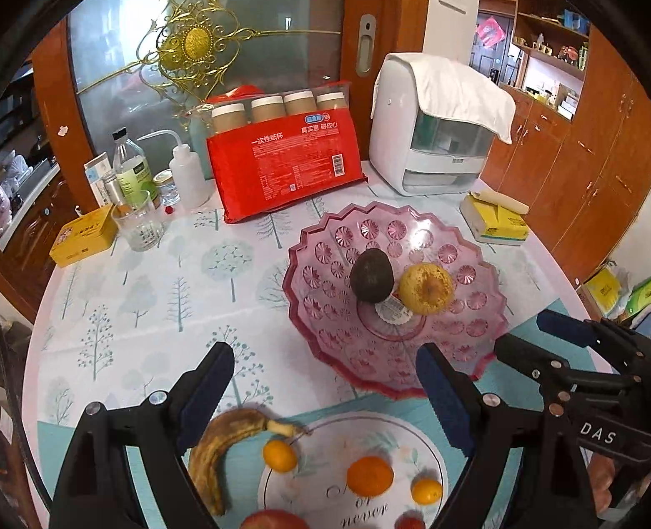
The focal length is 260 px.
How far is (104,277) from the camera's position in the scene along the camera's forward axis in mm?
335

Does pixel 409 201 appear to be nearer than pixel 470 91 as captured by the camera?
No

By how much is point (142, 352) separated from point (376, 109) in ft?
1.956

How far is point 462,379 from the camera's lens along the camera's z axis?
7.8 centimetres

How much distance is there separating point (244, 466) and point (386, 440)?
154 mm

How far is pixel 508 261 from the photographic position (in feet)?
1.334

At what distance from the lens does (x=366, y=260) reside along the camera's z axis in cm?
31.5

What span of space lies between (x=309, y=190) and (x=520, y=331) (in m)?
0.434

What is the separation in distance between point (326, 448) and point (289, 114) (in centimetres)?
48.8

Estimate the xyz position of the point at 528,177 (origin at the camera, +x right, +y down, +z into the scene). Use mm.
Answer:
(1533, -678, 1403)

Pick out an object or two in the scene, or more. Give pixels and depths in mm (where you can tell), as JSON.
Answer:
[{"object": "yellow pear", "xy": [426, 287], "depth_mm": 287}, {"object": "pink glass fruit plate", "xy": [482, 349]}, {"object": "yellow box", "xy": [84, 234]}, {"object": "cloth", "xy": [456, 90], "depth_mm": 328}, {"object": "browned banana", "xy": [217, 449], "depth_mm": 183}, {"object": "dark avocado", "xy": [371, 275], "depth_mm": 305}]

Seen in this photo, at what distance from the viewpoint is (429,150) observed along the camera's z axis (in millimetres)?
418

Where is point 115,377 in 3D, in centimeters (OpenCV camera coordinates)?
(-28.2, 14.7, 23.2)

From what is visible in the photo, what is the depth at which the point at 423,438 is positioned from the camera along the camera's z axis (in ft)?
0.724

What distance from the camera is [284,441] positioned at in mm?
218

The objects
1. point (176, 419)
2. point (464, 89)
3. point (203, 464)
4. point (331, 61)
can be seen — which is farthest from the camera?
point (331, 61)

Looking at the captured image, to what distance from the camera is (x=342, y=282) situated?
0.337 m

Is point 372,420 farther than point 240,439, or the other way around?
point 372,420
